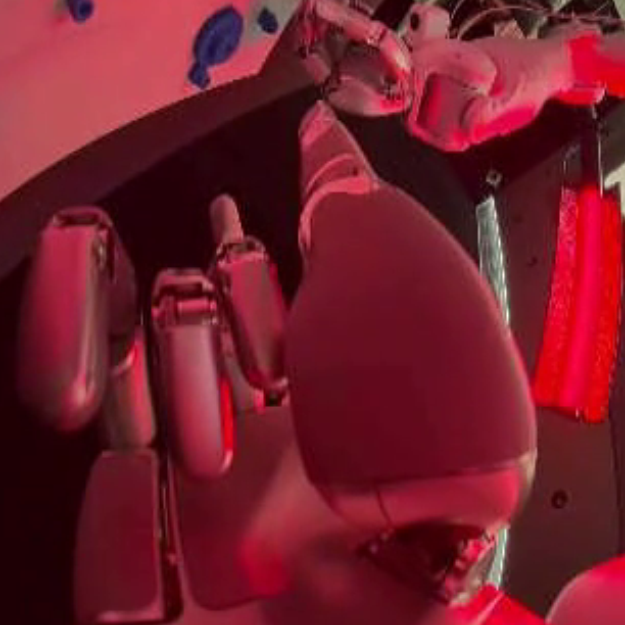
**Question:** Give me the depth of pixel (474,178). I need it in centimeters. Round it.
**Answer:** 228 cm.

**Question:** Give me the depth of pixel (507,180). I need it in centimeters. Round it.
**Answer:** 213 cm.

**Question:** Give me the depth of pixel (80,113). I need it in centimeters. Round it.
**Answer:** 14 cm.

**Question:** Give me the depth of pixel (70,148). I need it in centimeters. Round it.
**Answer:** 16 cm.

**Question:** Give me the depth of pixel (221,111). I need it in centimeters. Round it.
**Answer:** 38 cm.

**Question:** Give me the depth of pixel (509,264). I need it in centimeters. Round it.
**Answer:** 180 cm.

**Question:** Report the depth value at pixel (107,156). I need it in centimeters. Round it.
**Answer:** 23 cm.

